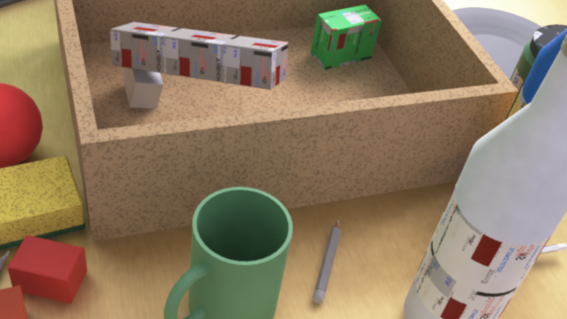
Of pixel x=141, y=7 and pixel x=504, y=12, the one with the larger depth is pixel x=504, y=12.
The Euclidean distance from the box at pixel x=344, y=36 to the mug at pixel x=228, y=284 measures 39.7 cm.
The distance between the lens and the mug at pixel x=228, y=284 is 50.0 cm.
The distance from the camera to the box at pixel x=344, y=36 is 80.0 cm.
The range from the camera to the block at pixel x=143, y=87 is 71.2 cm.
The distance from the camera to pixel x=32, y=263 is 54.5 cm.
The actual distance between pixel x=197, y=260 and the block at pixel x=143, y=87 is close to 26.6 cm.
